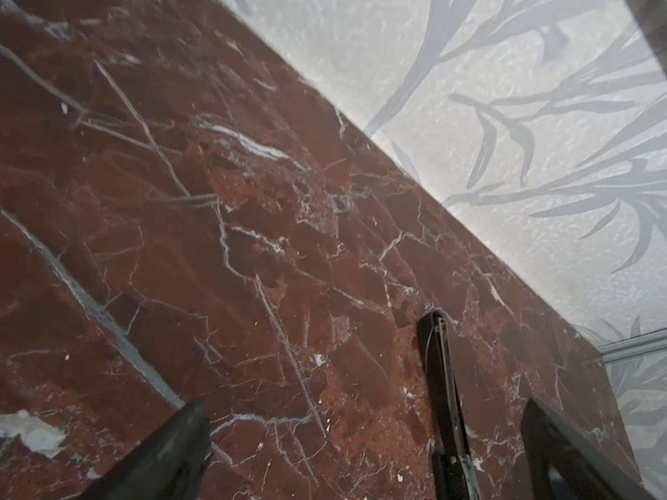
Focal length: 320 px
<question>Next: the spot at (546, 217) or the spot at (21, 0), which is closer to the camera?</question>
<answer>the spot at (21, 0)</answer>
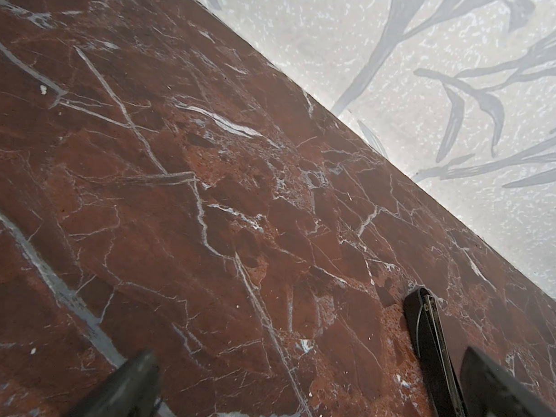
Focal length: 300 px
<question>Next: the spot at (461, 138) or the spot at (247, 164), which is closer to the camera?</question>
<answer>the spot at (247, 164)</answer>
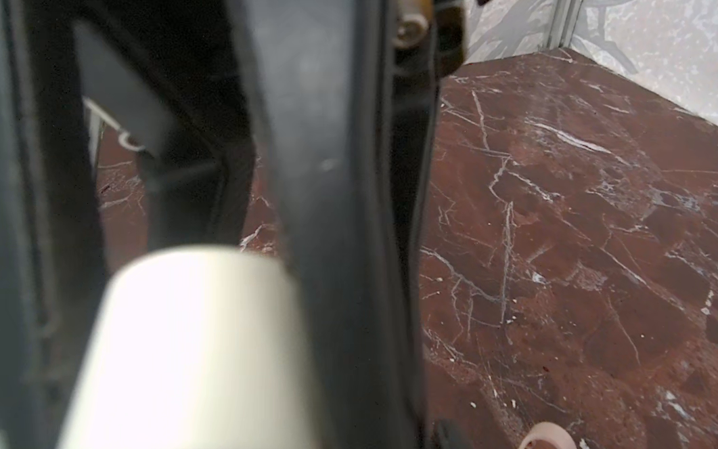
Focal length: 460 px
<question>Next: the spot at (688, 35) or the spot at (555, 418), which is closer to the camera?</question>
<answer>the spot at (555, 418)</answer>
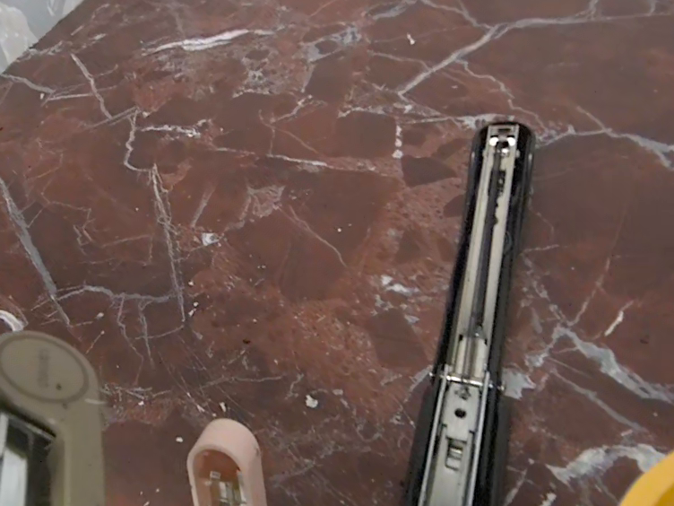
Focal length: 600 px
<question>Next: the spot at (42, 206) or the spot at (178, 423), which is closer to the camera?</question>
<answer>the spot at (178, 423)</answer>
